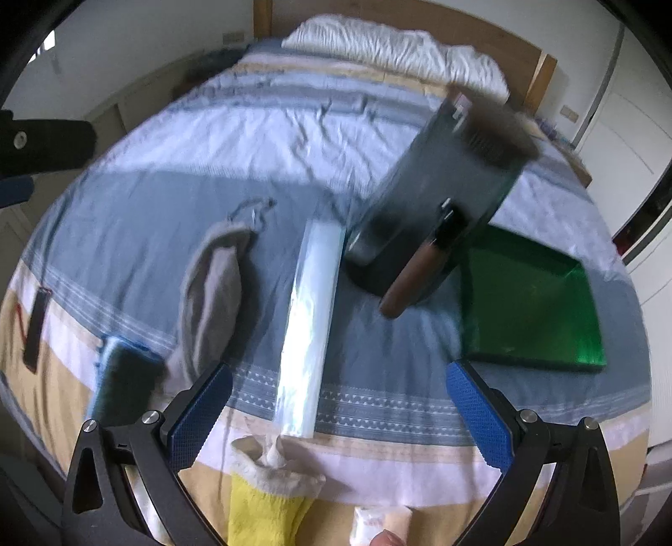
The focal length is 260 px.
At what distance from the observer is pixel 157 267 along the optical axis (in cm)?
39.0

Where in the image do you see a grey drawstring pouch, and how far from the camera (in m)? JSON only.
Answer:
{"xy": [214, 294], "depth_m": 0.336}

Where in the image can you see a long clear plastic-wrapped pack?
(308, 323)

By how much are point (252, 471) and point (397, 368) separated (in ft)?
0.794

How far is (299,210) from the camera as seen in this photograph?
494 millimetres

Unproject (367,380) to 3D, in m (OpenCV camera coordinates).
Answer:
(0.036, 0.125, 0.350)

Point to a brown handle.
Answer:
(410, 281)

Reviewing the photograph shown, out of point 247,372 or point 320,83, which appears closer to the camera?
point 247,372

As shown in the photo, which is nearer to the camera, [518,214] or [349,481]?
[349,481]

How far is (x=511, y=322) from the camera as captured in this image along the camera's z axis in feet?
1.359

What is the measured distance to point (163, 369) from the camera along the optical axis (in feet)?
1.007

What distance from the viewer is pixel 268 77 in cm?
93.5

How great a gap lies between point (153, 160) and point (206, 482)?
0.800 metres

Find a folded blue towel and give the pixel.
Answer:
[119,378]

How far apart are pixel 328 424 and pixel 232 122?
0.875 meters

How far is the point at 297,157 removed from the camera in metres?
0.594

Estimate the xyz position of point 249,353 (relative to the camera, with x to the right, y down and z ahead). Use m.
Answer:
(-0.129, 0.088, 0.347)

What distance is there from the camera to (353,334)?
38.1 centimetres

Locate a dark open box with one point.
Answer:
[436,184]

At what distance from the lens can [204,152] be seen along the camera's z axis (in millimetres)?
579

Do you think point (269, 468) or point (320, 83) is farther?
point (320, 83)

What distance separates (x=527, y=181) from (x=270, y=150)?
2.889ft
